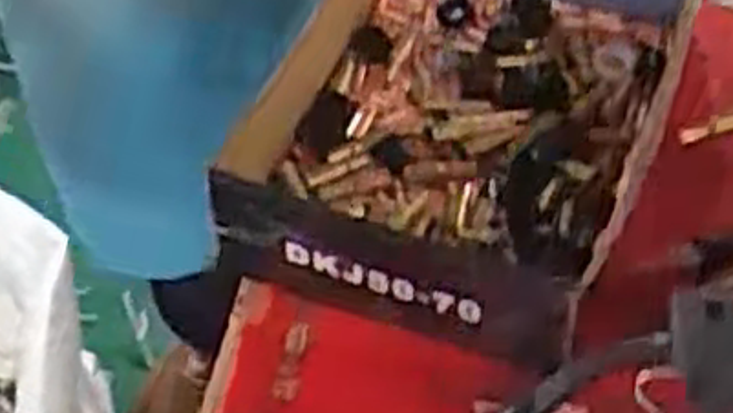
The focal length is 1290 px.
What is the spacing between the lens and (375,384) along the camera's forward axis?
1.894 ft

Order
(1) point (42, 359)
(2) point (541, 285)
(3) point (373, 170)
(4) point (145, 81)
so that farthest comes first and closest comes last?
(1) point (42, 359)
(4) point (145, 81)
(3) point (373, 170)
(2) point (541, 285)

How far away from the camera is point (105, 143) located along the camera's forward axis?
94.4 centimetres

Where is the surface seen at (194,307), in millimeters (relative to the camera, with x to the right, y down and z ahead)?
(-178, 105, 1330)

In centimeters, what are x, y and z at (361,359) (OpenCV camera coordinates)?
(-0.3, 6.9, 58.6)

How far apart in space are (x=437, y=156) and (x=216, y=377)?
0.516 feet

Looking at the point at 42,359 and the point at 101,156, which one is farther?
the point at 42,359

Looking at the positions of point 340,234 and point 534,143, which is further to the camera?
point 534,143

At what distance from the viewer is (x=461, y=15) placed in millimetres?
709

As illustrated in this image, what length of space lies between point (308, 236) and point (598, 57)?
0.218m

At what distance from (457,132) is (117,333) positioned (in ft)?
3.178

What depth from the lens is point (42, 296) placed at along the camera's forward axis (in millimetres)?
1196

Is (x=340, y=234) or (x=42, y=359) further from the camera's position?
(x=42, y=359)

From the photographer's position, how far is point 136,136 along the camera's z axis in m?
0.930

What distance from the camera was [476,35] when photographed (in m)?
0.700

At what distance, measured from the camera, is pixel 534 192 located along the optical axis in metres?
0.624

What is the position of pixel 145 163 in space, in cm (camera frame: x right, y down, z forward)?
(-16.4, -3.2, 94.6)

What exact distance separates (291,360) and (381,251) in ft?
0.239

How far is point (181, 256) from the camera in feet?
3.309

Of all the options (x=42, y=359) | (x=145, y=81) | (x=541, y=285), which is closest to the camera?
(x=541, y=285)

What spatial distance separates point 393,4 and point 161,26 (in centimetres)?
21.9

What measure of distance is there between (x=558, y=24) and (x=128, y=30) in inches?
12.44

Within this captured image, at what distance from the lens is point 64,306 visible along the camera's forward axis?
4.028 feet
